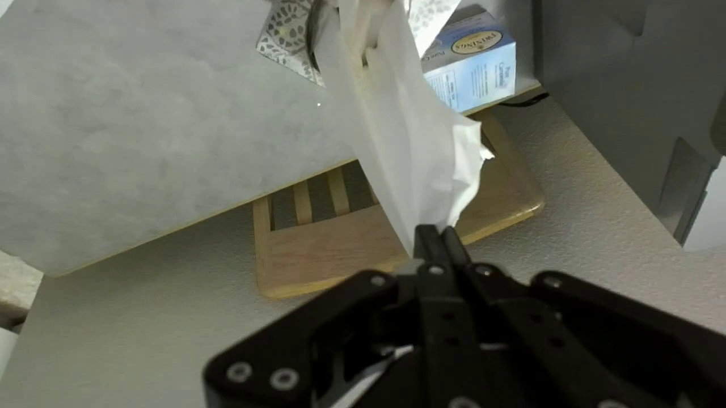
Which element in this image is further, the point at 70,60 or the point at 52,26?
the point at 70,60

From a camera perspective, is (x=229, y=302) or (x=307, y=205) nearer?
(x=307, y=205)

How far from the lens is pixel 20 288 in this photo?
2025mm

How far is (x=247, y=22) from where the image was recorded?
1.489ft

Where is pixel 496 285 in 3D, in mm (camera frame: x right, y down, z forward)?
(38, 23, 119)

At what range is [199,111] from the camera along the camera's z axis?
1.732 ft

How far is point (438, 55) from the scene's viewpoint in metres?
0.449

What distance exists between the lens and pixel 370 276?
0.396ft

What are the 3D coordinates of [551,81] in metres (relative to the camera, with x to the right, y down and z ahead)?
(0.231, -0.153, 0.512)

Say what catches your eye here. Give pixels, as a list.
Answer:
- white tissue (405, 130)

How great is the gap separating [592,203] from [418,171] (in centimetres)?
48.7

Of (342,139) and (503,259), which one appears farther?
(342,139)

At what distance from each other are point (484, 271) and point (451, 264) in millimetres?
12

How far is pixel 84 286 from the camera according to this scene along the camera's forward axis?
886mm

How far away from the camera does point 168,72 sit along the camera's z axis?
48.2 centimetres

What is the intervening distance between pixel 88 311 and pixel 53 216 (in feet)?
1.013

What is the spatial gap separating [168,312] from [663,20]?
815 millimetres

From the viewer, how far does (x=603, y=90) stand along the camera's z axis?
0.396 m
